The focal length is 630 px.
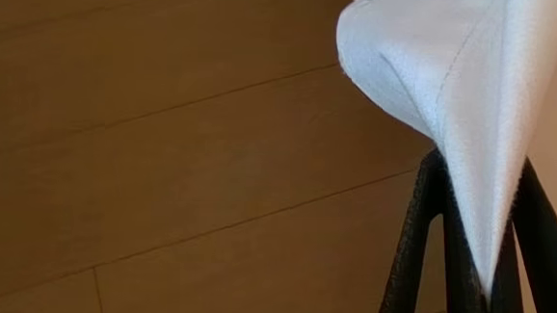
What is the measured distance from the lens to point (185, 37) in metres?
0.936

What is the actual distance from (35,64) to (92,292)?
0.330 m

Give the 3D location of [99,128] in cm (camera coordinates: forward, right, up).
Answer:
(89.0, -22.6, 3.5)

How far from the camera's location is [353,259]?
78.6cm

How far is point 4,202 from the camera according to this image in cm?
86.1

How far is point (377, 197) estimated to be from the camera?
813mm

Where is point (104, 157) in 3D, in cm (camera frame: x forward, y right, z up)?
(87.4, -21.6, -0.3)

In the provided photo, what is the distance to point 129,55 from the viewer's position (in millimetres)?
931

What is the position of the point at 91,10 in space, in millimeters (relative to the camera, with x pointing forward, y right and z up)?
(964, -254, 204)

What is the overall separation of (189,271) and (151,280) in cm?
4.5

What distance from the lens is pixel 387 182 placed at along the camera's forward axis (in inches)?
32.24

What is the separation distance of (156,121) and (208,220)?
0.515 feet

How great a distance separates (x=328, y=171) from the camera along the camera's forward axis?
836mm

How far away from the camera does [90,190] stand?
859mm

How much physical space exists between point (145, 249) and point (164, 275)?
0.042 meters

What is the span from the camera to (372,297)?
77.2 centimetres

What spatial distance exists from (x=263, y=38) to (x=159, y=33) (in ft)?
0.471

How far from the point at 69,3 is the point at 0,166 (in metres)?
0.252
